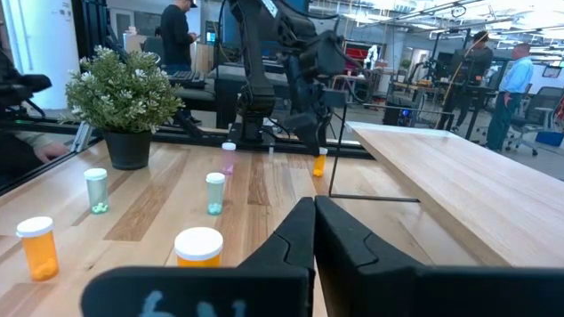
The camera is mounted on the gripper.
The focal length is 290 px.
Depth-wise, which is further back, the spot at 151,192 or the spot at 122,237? The spot at 151,192
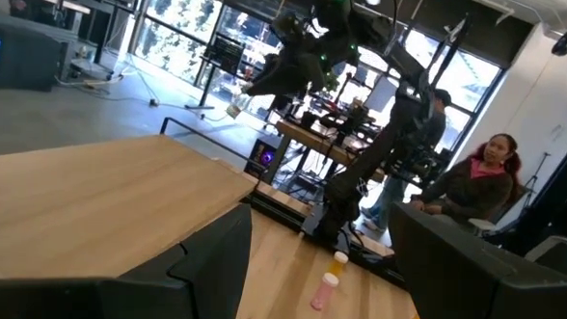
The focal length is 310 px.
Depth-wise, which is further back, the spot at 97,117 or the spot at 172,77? The spot at 172,77
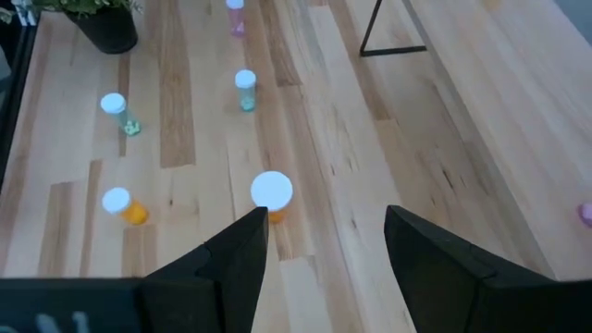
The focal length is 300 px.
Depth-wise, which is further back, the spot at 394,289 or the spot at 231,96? The spot at 231,96
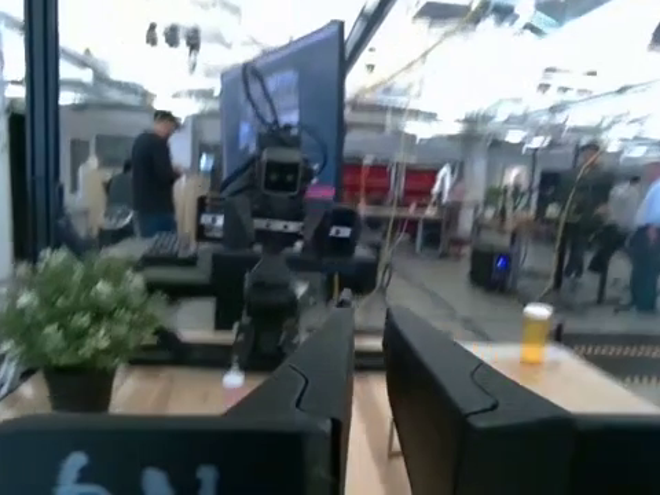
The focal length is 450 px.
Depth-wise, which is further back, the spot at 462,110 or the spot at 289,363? The spot at 462,110
